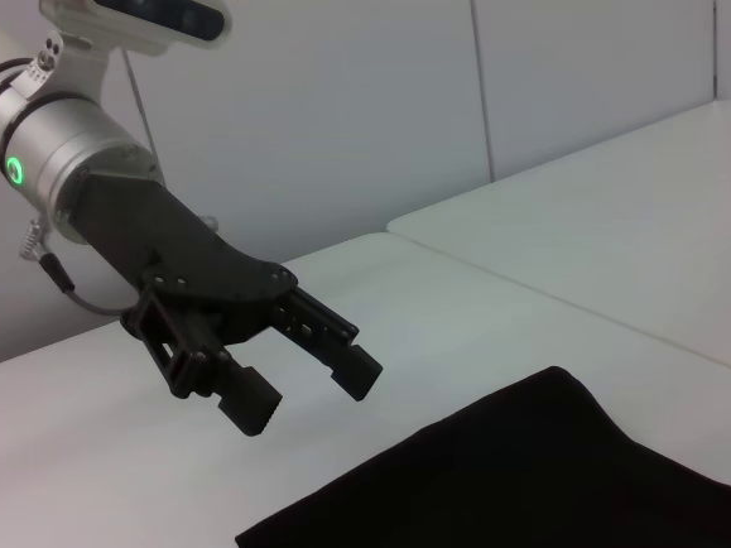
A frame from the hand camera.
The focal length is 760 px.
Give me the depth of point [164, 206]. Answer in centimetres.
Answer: 38.2
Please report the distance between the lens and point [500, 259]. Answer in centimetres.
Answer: 73.2
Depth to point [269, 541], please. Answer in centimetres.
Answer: 42.5
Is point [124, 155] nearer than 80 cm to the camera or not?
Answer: yep
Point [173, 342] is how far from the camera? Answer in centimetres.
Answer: 32.6
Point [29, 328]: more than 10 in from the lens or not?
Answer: yep
